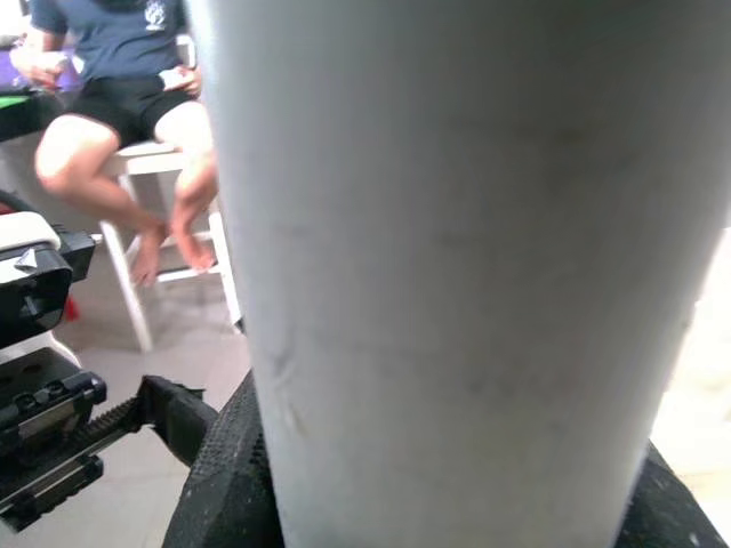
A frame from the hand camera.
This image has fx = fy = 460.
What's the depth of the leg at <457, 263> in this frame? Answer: roughly 4.3 cm
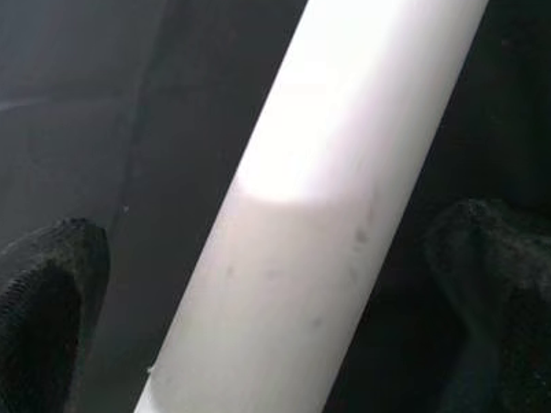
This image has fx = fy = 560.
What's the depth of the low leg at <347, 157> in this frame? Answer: roughly 8.8 cm
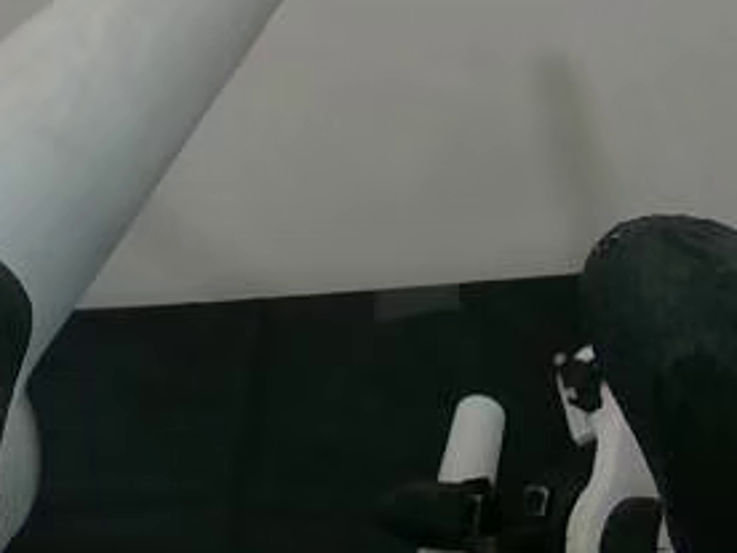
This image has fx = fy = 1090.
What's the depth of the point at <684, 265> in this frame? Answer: roughly 9.0 cm
